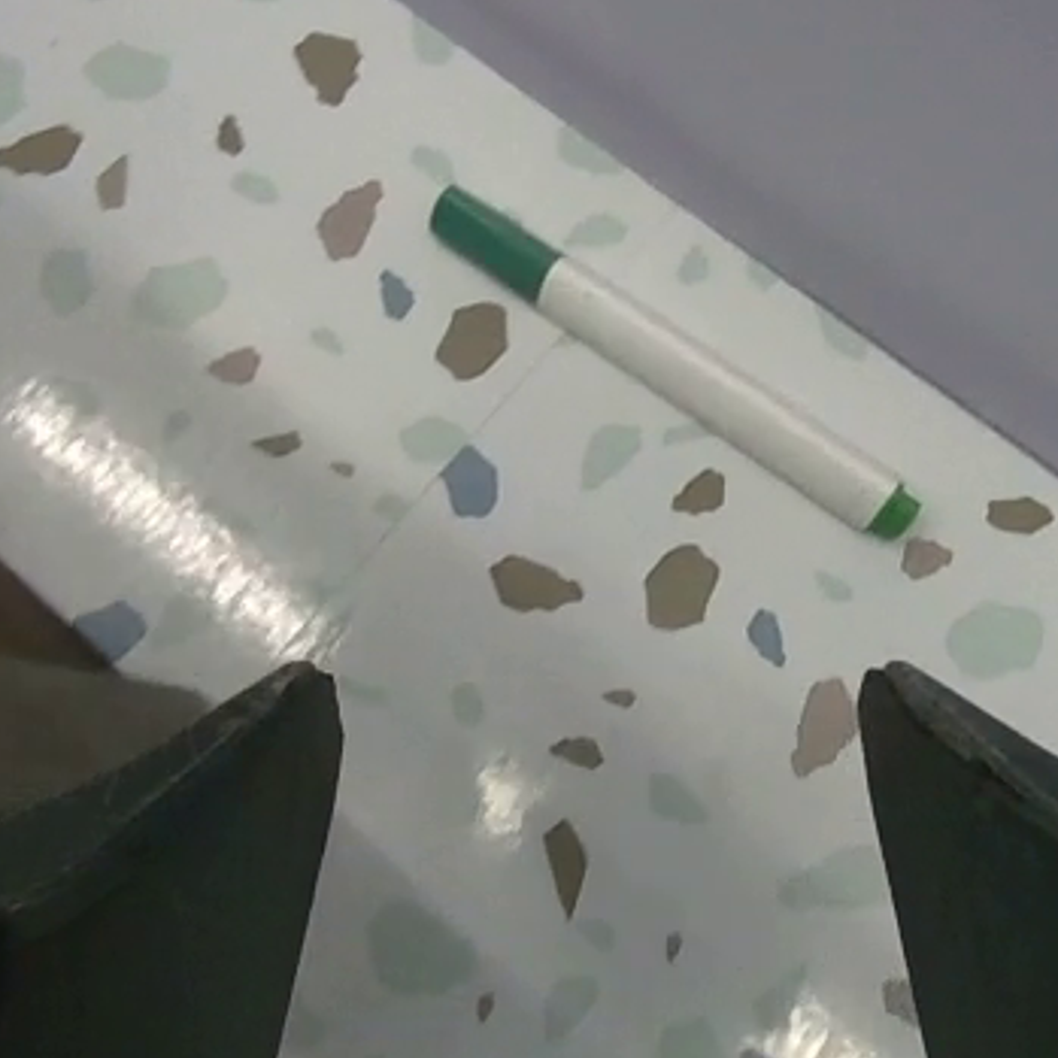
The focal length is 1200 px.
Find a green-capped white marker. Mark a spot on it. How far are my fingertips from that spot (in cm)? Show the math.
Where the fingertips would meet: pixel (594, 692), depth ≈ 14.9 cm
Green-capped white marker: pixel (735, 407), depth ≈ 25.8 cm
Forward = object depth - fingertip depth = 25.8 - 14.9 = 10.9 cm
Right of the fingertips ≈ 2.9 cm
Down from the fingertips ≈ -4.8 cm
Straight-line distance = √(forward² + right² + down²) = √(10.9² + 2.9² + (-4.8)²) = 12.3 cm
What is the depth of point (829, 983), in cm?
23.2
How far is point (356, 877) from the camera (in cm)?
23.5
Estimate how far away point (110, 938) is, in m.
0.084
